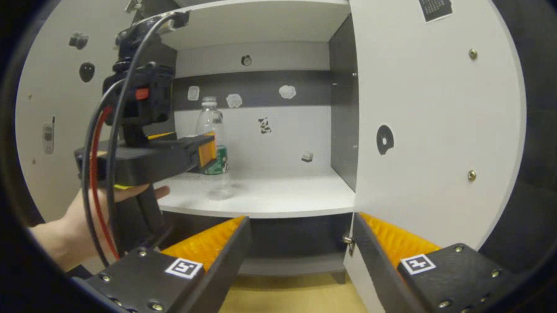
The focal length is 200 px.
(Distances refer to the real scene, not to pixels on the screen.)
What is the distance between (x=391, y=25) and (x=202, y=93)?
1.788ft

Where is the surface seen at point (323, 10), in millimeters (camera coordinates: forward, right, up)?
(319, 93, 369)

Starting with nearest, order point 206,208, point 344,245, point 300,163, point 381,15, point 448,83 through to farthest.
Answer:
point 448,83 → point 381,15 → point 206,208 → point 344,245 → point 300,163

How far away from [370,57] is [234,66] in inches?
17.12

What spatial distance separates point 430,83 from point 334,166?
1.448 ft

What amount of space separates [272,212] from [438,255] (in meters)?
0.296

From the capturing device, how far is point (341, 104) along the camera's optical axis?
463 mm

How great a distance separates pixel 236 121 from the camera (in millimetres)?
576

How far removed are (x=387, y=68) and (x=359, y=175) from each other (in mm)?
210

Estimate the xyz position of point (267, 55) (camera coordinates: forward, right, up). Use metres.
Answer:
(0.537, -0.040, 0.353)

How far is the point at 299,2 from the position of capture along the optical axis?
28.4cm

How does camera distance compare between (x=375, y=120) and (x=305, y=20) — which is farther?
(x=305, y=20)

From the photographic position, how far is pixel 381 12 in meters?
0.174

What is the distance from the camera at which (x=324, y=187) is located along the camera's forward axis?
0.436m

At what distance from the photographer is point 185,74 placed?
0.538 meters

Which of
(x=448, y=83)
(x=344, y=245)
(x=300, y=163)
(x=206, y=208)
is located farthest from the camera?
(x=300, y=163)

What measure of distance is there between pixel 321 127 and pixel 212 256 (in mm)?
551

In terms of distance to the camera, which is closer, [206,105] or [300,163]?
[206,105]

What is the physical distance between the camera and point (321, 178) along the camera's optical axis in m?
0.496

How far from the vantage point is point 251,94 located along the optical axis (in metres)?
0.560

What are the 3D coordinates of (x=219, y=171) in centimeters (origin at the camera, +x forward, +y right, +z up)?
(39.8, -12.2, -3.8)

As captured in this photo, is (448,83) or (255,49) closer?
(448,83)

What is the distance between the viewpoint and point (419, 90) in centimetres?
15.3
